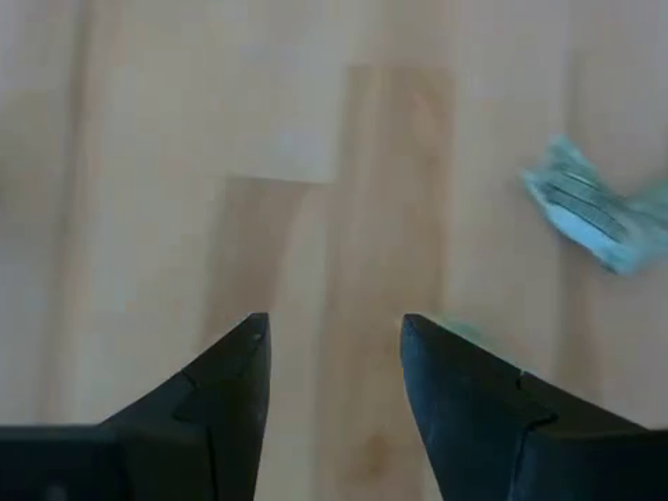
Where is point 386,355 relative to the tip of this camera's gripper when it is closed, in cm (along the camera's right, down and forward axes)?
(1.8, 1.8, 5.7)

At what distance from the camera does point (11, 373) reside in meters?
0.15

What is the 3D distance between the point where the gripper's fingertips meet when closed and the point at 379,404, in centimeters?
6.8

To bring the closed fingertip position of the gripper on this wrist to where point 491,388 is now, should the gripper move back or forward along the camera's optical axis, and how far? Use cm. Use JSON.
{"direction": "back", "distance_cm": 3.9}

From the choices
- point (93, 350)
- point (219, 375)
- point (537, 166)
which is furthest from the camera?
point (537, 166)

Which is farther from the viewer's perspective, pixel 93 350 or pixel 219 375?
pixel 93 350

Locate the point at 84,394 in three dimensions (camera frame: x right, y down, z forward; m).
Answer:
(-0.091, 0.052, 0.155)

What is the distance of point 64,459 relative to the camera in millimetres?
33

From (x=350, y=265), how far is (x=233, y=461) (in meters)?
0.11

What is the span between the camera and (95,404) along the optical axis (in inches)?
6.11

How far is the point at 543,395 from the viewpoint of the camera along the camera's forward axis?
0.07 m

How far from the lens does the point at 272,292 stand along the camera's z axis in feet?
0.54

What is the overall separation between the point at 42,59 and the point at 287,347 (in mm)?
144

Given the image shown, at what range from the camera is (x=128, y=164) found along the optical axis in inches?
6.41

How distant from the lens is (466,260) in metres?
0.17

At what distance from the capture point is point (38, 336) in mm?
155

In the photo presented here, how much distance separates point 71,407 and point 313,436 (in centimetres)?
8.8

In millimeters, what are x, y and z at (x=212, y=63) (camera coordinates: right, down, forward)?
(-47, -72, 169)

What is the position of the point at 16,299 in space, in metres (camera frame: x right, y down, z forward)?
(-0.117, 0.018, 0.155)

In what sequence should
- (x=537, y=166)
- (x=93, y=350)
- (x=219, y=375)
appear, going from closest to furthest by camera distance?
(x=219, y=375)
(x=93, y=350)
(x=537, y=166)

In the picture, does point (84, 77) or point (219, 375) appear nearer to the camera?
point (219, 375)

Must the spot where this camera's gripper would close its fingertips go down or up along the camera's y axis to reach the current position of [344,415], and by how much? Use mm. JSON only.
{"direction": "down", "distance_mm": 40}

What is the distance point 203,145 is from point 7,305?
0.09m

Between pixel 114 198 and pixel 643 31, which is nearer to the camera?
pixel 114 198

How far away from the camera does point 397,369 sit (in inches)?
6.57

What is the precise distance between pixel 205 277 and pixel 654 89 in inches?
7.37

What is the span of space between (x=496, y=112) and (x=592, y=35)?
0.05m
